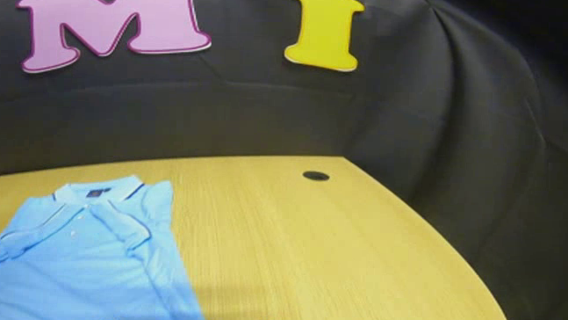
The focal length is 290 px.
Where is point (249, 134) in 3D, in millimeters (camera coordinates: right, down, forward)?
(-80, -69, 678)

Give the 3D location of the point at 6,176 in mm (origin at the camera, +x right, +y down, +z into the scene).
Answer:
(-736, 1, 486)

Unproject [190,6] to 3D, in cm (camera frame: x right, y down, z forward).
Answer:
(-14.0, -35.0, 45.7)

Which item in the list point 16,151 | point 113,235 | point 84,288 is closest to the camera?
point 84,288

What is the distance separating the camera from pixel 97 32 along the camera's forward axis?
405mm

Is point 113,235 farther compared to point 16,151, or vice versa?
point 16,151

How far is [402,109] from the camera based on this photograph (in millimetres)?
777

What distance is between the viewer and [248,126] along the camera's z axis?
0.661 meters

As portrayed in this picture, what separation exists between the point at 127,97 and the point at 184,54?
15.7 cm

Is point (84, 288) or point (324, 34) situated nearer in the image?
point (84, 288)

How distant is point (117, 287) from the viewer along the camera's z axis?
0.235 metres

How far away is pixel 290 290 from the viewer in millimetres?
287

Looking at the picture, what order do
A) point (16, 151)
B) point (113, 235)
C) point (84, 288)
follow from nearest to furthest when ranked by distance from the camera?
point (84, 288)
point (113, 235)
point (16, 151)

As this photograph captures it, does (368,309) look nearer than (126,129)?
Yes

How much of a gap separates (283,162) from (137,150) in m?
0.358

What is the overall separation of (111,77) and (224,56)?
0.232 metres

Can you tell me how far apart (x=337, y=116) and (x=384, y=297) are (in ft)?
1.719

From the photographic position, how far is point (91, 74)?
1.476 ft

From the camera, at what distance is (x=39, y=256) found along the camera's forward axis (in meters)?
0.248

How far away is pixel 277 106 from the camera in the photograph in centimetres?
65.3

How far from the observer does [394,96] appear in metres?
0.751

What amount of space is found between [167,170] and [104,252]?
31.8 cm

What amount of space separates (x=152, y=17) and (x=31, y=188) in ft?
1.664
